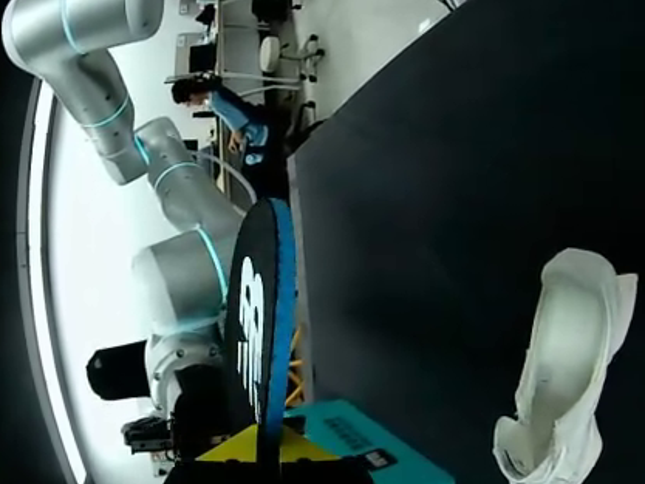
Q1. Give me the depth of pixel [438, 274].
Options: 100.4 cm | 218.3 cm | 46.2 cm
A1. 46.2 cm

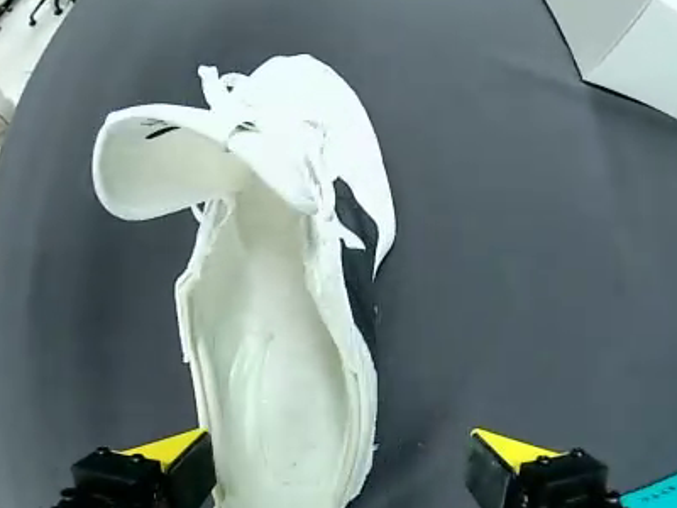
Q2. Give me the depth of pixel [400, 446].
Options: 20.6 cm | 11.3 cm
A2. 20.6 cm

